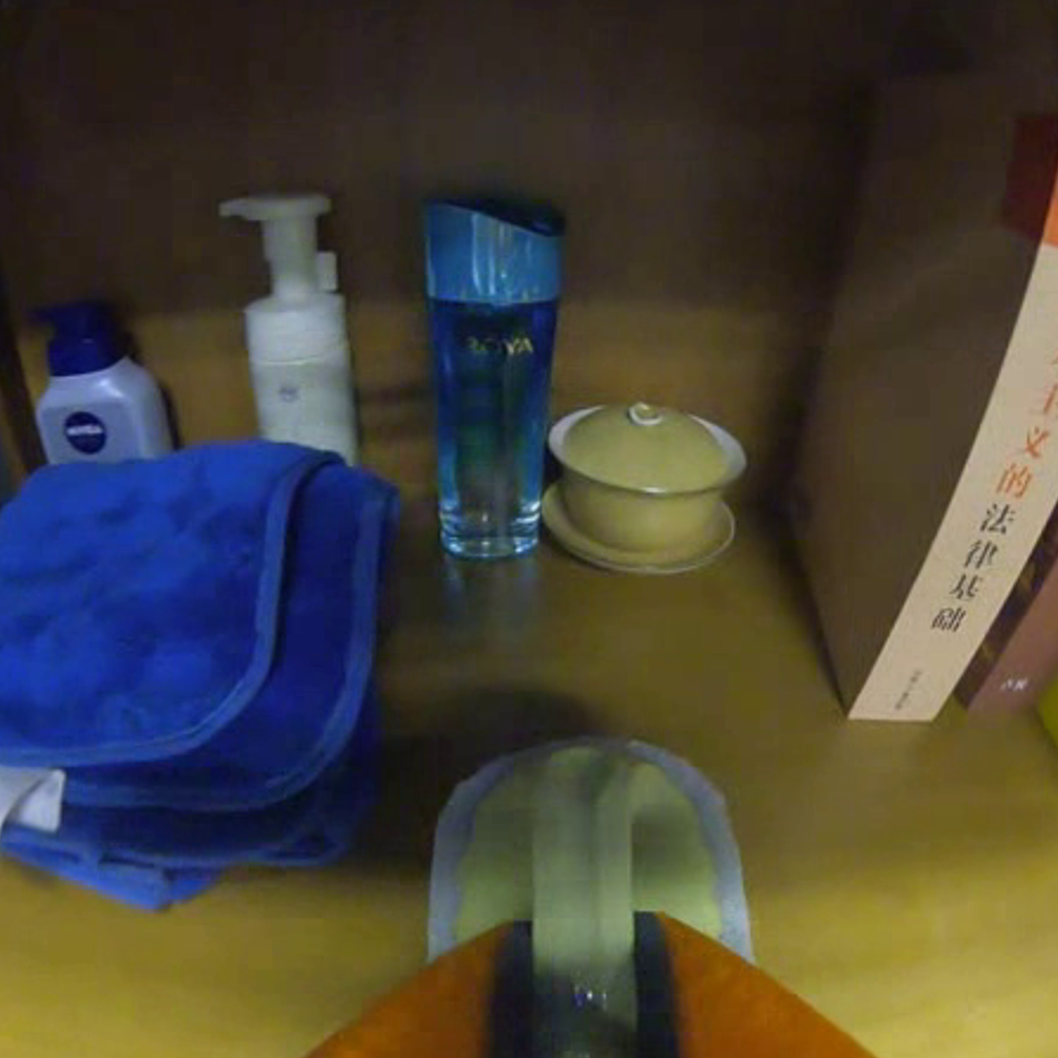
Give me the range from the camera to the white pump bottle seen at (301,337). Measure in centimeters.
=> 29 centimeters.
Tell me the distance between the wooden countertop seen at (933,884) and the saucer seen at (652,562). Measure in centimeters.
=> 19 centimeters.
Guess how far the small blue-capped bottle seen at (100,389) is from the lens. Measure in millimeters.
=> 286 millimeters.
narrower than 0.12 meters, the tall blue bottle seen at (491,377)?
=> Yes.
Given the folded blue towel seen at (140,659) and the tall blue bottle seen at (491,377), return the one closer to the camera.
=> The folded blue towel.
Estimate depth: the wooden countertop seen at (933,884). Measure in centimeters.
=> 23 centimeters.
